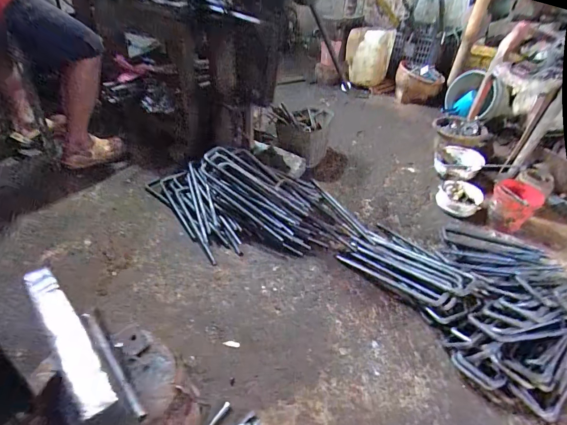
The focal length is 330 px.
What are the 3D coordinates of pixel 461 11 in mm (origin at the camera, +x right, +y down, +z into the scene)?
(1240, -1399, 2311)

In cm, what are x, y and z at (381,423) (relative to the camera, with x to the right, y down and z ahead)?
(21.9, 47.4, 74.5)

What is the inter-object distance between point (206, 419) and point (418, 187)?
4.170 feet

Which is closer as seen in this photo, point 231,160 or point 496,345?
point 496,345

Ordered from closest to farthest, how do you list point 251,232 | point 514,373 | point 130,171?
point 514,373 → point 251,232 → point 130,171

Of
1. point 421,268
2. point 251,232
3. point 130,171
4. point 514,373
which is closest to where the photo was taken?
point 514,373

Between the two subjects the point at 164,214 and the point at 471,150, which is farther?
the point at 471,150

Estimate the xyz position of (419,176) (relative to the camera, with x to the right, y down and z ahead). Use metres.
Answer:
(0.652, -0.174, 1.590)

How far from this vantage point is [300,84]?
249.0 centimetres

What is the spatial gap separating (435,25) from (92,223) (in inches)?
89.27

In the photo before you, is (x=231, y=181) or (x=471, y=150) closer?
(x=231, y=181)

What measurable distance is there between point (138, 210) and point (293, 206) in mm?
589

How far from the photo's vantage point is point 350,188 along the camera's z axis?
4.728 ft

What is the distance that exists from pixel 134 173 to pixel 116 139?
0.850ft

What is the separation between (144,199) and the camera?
1345 millimetres

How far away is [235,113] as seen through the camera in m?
1.33

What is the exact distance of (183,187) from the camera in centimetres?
131.6

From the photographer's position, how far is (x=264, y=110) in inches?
60.55

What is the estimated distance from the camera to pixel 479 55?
6.700ft

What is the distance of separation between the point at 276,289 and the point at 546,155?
1.35 metres

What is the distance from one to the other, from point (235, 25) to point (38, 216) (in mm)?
1017

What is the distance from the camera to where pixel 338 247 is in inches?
46.47

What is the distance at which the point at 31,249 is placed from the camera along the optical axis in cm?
108.6
